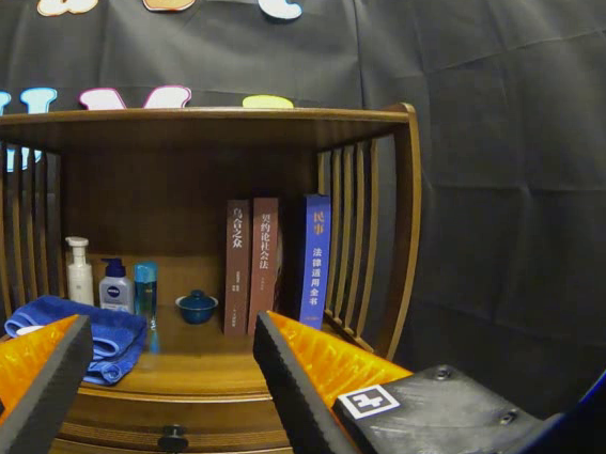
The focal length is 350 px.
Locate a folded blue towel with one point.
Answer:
(96, 332)

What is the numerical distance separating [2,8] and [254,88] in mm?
983

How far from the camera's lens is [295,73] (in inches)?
40.30

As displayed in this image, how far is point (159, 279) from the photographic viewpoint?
2.330ft

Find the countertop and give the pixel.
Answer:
[187, 370]

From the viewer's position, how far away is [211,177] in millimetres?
706

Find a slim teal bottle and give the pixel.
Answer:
[145, 294]

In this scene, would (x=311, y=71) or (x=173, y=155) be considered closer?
(x=173, y=155)

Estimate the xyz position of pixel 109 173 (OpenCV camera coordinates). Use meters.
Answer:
(-0.394, -0.122, 0.632)

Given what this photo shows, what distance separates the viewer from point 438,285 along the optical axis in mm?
1059

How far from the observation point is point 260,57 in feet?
3.19

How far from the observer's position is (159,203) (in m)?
0.68

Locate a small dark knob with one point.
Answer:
[172, 438]

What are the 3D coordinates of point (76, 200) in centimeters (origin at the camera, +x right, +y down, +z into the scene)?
(-46.7, -5.5, 61.7)

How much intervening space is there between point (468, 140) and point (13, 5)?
1579mm

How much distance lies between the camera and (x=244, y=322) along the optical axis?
0.60 meters

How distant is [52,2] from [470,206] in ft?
4.96

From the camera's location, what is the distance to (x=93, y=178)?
0.62 metres

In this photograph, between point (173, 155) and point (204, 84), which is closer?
point (173, 155)

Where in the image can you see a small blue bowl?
(197, 306)

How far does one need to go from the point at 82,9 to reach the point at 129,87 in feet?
1.25

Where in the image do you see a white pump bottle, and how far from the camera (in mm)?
(79, 271), 548 mm

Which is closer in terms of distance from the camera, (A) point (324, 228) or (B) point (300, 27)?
(A) point (324, 228)
